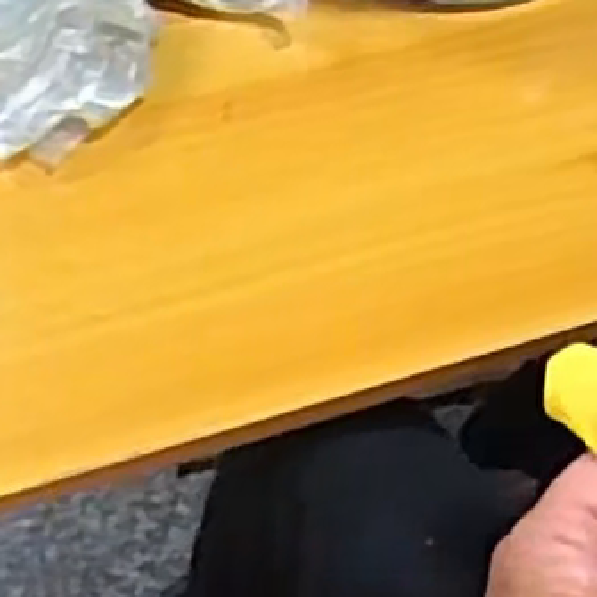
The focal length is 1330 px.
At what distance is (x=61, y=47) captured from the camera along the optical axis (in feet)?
1.847

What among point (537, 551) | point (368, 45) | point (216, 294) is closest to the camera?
point (537, 551)

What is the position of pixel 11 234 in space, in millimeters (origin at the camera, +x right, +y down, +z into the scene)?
(-118, -27, 550)

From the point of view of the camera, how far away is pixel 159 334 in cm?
51.8

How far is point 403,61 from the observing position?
23.36 inches

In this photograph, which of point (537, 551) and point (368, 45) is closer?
point (537, 551)

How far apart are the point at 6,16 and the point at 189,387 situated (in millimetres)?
201

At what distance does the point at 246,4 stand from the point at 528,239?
0.180 metres

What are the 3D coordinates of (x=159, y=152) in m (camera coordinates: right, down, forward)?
(-0.060, -0.063, 0.570)

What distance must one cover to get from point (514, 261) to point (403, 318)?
5.2cm

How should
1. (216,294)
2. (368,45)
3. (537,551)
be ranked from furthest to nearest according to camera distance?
(368,45), (216,294), (537,551)

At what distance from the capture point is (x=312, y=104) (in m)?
0.580

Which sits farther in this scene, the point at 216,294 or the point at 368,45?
the point at 368,45

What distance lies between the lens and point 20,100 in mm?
559

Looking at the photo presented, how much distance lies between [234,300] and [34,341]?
0.260 ft

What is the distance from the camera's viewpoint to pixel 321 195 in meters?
0.548

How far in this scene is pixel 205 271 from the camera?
0.533m

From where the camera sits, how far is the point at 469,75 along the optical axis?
22.99 inches

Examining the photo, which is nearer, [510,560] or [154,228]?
[510,560]

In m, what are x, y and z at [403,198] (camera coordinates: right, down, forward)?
(0.043, -0.041, 0.542)

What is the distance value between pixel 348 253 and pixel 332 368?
0.177ft

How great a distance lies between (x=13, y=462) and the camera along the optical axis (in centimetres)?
48.7

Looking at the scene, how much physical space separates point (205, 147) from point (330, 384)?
13.0 cm
